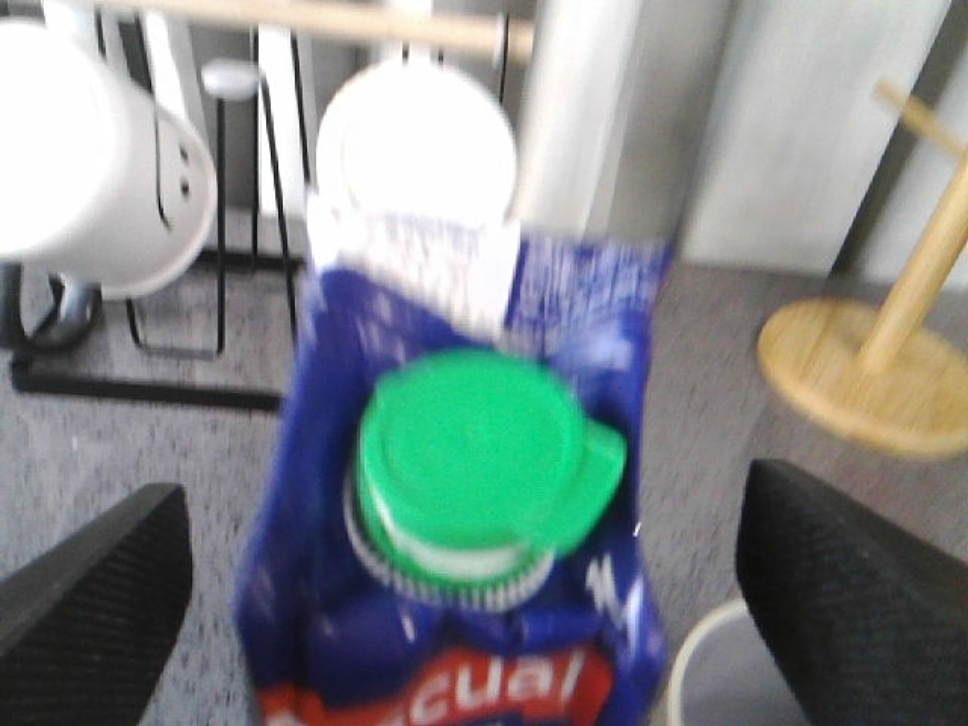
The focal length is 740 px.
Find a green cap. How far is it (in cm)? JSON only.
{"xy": [480, 469], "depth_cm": 9.8}
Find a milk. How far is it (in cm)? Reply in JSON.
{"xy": [471, 499], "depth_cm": 9.5}
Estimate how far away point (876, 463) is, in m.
0.387
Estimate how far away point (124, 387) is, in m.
0.375
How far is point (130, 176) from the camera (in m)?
0.271
